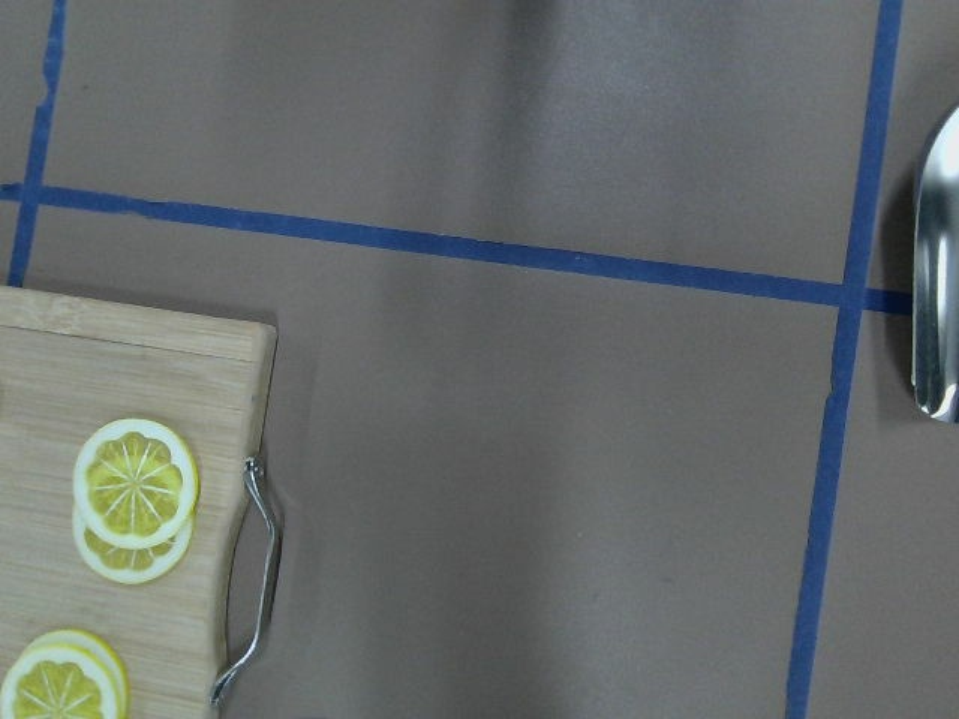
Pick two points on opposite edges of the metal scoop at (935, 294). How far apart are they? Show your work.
Actual span ≈ 12.0 cm
Edges: (935, 132), (935, 418)
Apparent span = 418 − 132 = 286 px
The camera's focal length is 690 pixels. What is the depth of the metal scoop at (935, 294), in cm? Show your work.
Depth = focal length × actual span / apparent span = 690 × 12.0 / 286 = 29.0 cm
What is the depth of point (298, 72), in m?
0.339
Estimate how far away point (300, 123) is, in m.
0.338
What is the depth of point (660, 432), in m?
0.317
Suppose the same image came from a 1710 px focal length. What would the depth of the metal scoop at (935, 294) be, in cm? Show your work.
Depth = focal length × actual span / apparent span = 1710 × 12.0 / 286 = 71.7 cm
